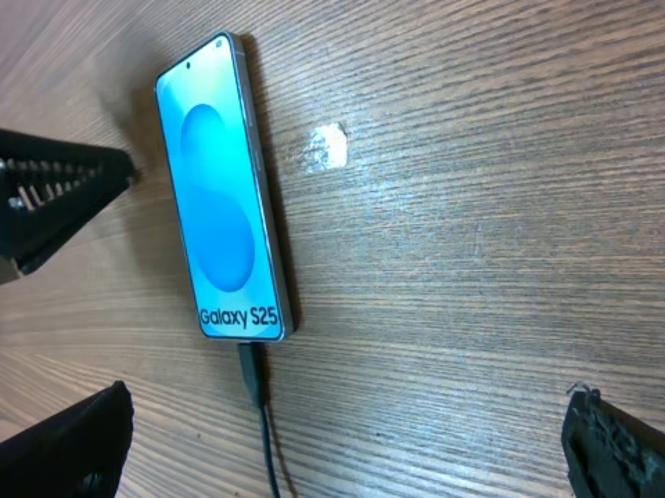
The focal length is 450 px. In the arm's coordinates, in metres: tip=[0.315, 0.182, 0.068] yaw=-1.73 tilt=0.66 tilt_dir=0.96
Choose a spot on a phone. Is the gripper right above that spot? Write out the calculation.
Phone: pixel (204, 94)
Spot straight below the gripper: (479, 318)
Offset right in the picture: about -0.138 m
Offset up in the picture: about 0.089 m
Picture right, in the arm's axes = (cos(yaw), sin(yaw)) = (cos(-1.73), sin(-1.73)) = (-0.159, -0.987)
Picture up, in the arm's axes = (-sin(yaw), cos(yaw)) = (0.987, -0.159)
Move = offset right * picture right + offset up * picture up = -0.138 * (-0.159, -0.987) + 0.089 * (0.987, -0.159) = (0.110, 0.122) m
Goal = tip + move = (0.315, 0.182) + (0.110, 0.122) = (0.425, 0.304) m
Distance to move = sqrt(0.110^2 + 0.122^2) = 0.164 m
Lined up (within 0.02 m)? 0.164 >= 0.02, so no
